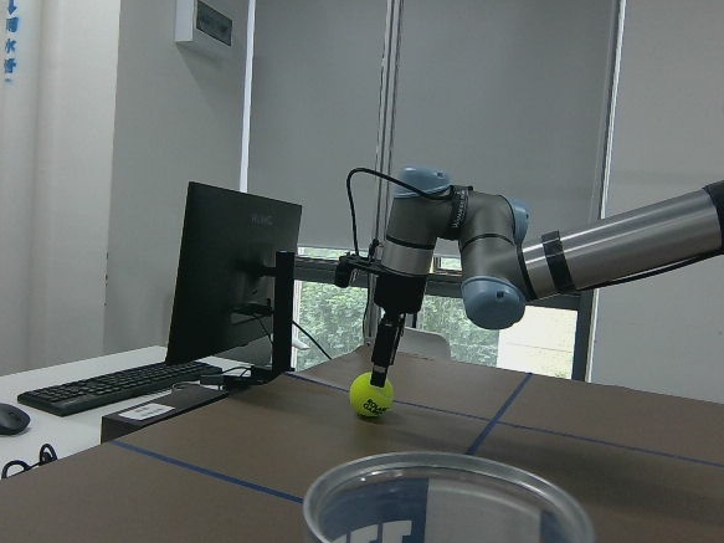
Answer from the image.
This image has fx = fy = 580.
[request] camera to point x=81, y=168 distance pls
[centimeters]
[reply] Close to 217.1 centimeters.
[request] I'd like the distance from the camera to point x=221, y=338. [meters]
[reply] I'd say 1.116 meters.
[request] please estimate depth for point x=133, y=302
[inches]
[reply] 90.1 inches or so.
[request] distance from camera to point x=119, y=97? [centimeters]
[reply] I'd say 212.7 centimeters.
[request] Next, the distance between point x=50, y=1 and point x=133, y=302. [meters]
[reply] Looks like 1.180 meters.
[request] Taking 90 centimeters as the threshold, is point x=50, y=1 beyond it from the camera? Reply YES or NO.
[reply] YES.
